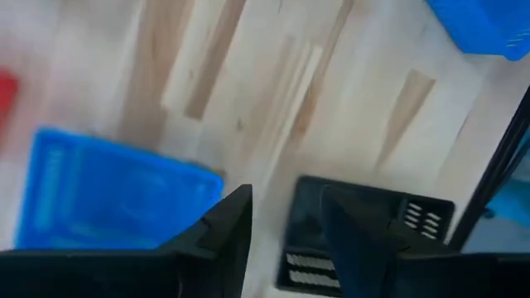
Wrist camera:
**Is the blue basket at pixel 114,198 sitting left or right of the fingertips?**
Left

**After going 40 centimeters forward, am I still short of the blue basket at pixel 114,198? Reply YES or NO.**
NO

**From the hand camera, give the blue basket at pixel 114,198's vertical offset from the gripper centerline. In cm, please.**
Down 9.2 centimeters

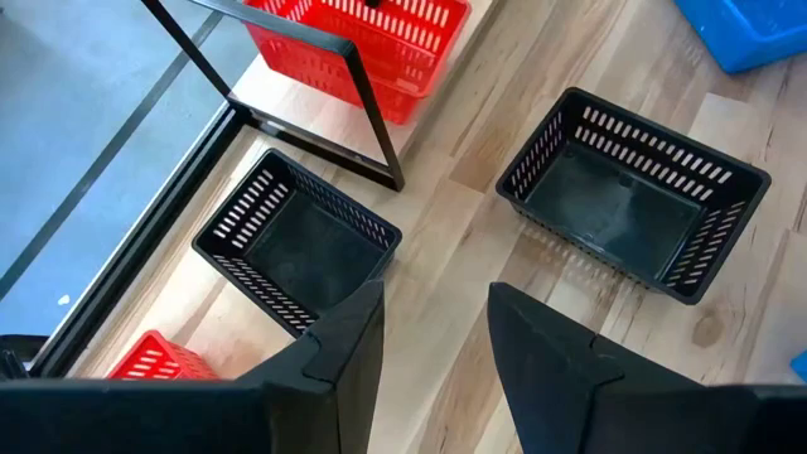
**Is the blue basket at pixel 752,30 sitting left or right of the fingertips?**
Right

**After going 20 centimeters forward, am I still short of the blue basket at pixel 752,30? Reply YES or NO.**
YES

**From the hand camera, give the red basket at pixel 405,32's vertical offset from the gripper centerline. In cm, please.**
Up 9.9 centimeters

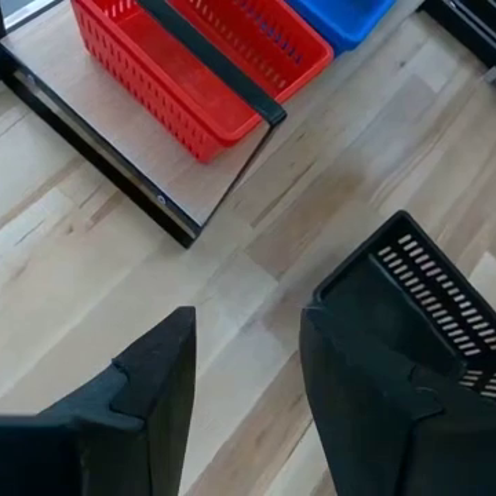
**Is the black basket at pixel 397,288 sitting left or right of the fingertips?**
Right

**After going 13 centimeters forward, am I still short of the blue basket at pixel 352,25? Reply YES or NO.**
YES

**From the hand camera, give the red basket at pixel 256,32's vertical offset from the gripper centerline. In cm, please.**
Up 9.7 centimeters

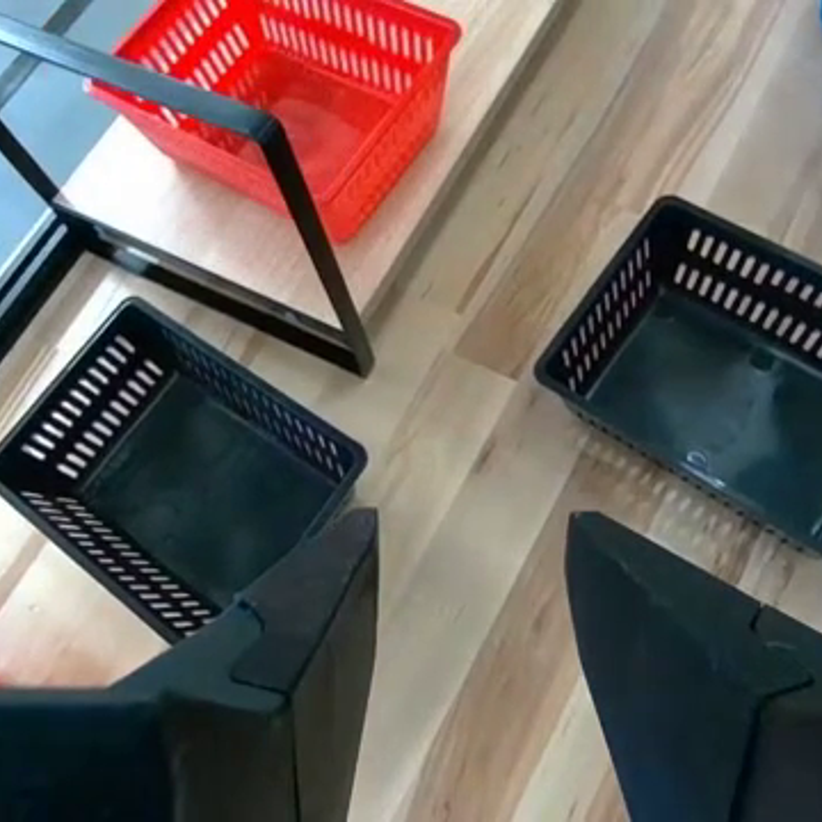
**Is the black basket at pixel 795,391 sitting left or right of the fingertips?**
Right

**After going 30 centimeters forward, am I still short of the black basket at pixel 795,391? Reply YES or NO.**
NO

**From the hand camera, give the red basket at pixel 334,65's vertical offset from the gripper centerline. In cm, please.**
Up 10.1 centimeters

